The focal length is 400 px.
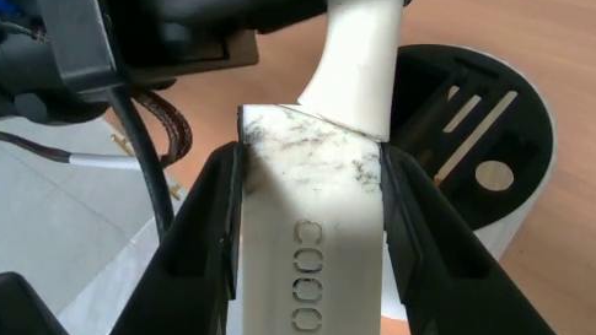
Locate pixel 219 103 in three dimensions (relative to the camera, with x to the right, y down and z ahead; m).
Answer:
(-0.122, -0.099, 0.613)

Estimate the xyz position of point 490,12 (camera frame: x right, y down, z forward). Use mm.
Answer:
(278, -224, 587)

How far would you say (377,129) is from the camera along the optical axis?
136 millimetres

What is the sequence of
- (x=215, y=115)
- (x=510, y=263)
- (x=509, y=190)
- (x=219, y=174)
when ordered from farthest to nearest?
(x=215, y=115) → (x=510, y=263) → (x=509, y=190) → (x=219, y=174)

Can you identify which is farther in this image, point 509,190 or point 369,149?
point 509,190

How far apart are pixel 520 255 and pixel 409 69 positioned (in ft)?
0.774

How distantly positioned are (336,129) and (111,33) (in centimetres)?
7.4

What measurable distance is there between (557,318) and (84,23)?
0.425 metres

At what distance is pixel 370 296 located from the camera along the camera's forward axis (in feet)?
0.415

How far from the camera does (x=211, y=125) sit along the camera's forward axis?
58.2cm

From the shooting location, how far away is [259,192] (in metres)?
0.133

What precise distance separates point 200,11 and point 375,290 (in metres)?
0.101

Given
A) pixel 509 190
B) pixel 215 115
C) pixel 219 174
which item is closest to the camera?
pixel 219 174

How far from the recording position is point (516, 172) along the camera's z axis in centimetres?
23.4

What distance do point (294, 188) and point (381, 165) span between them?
0.096 ft

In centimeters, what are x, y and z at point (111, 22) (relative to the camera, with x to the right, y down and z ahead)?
(-5.3, -4.1, 11.1)

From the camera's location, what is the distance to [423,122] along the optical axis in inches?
10.50

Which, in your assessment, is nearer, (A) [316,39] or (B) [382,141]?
(B) [382,141]

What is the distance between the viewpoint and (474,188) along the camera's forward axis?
0.770ft

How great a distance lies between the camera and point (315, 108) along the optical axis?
0.136 m

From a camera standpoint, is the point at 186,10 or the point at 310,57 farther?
the point at 310,57

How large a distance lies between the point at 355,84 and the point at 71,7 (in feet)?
0.287

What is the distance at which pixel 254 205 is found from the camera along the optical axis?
13.2 cm
